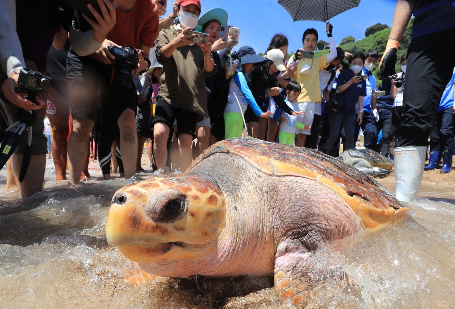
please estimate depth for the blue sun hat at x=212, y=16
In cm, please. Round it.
313
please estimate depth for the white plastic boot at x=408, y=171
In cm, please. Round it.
205
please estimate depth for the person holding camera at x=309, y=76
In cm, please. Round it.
420
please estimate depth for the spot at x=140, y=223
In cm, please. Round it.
121
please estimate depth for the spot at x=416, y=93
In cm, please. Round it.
202
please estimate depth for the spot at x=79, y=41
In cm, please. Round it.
216
